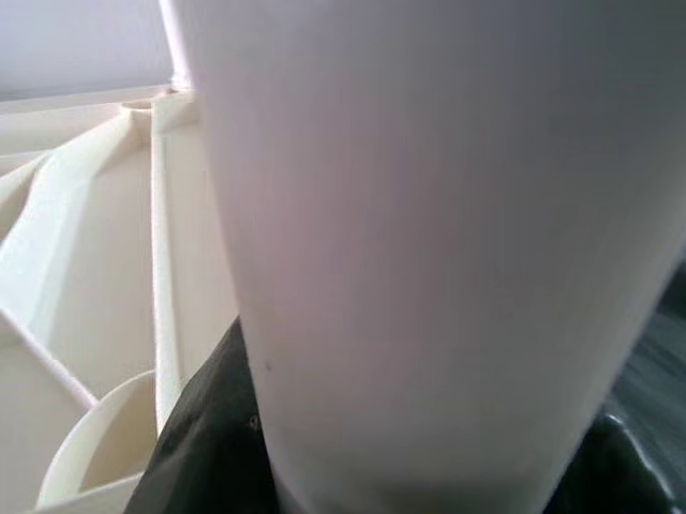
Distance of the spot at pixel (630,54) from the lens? Approximately 0.046 metres.
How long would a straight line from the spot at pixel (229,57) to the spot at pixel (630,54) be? Approximately 0.053 metres.
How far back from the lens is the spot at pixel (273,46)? Approximately 0.055 metres.
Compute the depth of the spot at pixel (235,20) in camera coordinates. Approximately 0.062 metres.
